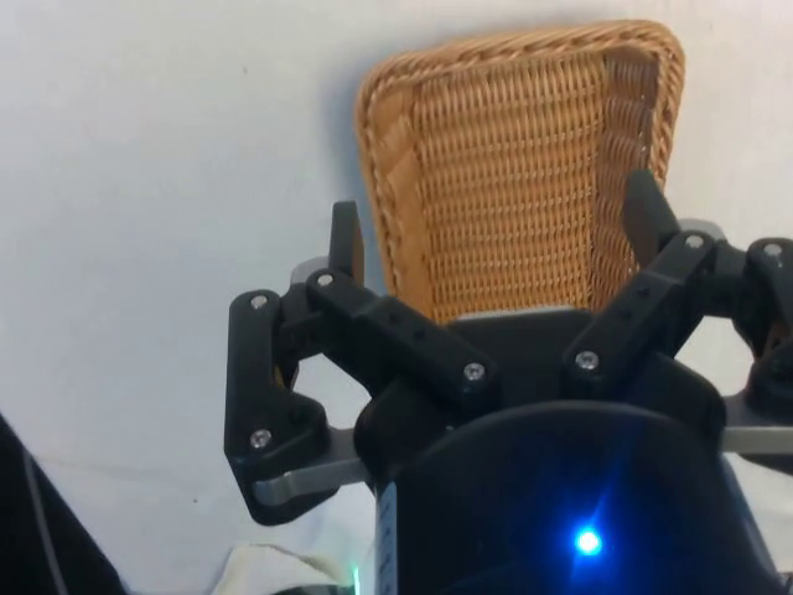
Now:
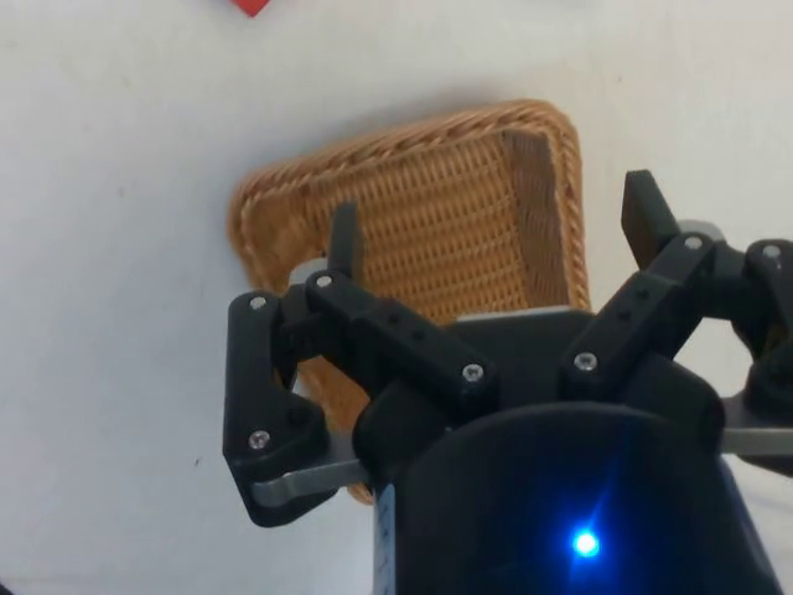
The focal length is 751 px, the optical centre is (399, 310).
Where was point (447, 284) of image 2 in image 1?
[524, 202]
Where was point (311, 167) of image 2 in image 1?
[443, 58]
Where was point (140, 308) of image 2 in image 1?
[236, 190]
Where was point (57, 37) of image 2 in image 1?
out of view
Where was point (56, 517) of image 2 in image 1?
[107, 395]
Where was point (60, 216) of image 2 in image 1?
[184, 87]
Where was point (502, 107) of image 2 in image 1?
[624, 24]
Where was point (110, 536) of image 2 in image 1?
[154, 421]
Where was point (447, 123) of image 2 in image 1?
[575, 31]
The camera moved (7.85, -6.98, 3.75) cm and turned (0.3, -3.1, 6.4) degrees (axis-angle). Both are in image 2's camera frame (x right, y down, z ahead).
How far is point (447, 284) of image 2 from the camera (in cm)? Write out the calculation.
Match in image 1: (524, 202)
Lens distortion: small
Corrected for the turn = (524, 202) rotated by (-0.3, 3.1, -6.4) degrees = (553, 189)
Parallax in x = 553 - 447 = 106 px
Pixels from centre = 553 - 399 = 154 px
Depth = (focal length · move right - pixels from centre · move ahead) / parallax = (751 · 7.85 - 154 · 3.75) / 106 = (5895.35 - 577.5) / 106 = 5317.85 / 106 = 50.2 cm
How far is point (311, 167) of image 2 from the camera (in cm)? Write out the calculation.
Match in image 1: (443, 58)
Lens distortion: small
Corrected for the turn = (443, 58) rotated by (-0.3, 3.1, -6.4) degrees = (455, 56)
Parallax in x = 455 - 311 = 144 px
Pixels from centre = 455 - 399 = 56 px
Depth = (focal length · move right - pixels from centre · move ahead) / parallax = (751 · 7.85 - 56 · 3.75) / 144 = (5895.35 - 210) / 144 = 5685.35 / 144 = 39.5 cm
